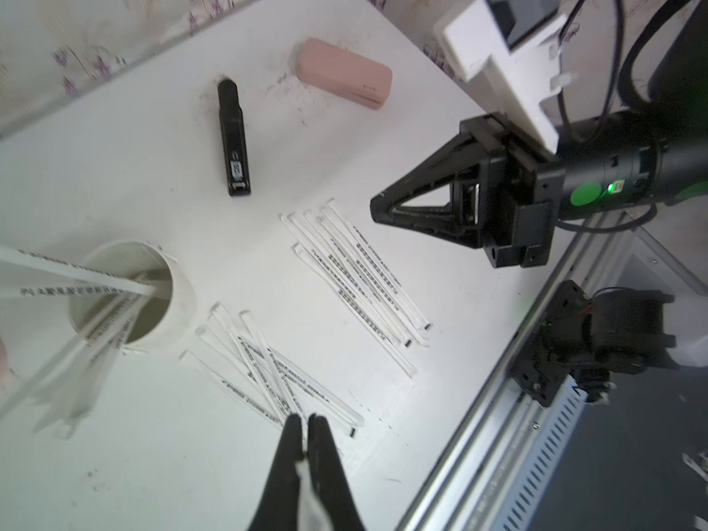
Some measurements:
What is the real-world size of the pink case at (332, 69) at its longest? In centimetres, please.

16.4 cm

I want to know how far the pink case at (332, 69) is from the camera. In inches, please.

19.9 in

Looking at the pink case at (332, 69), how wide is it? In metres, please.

0.073 m

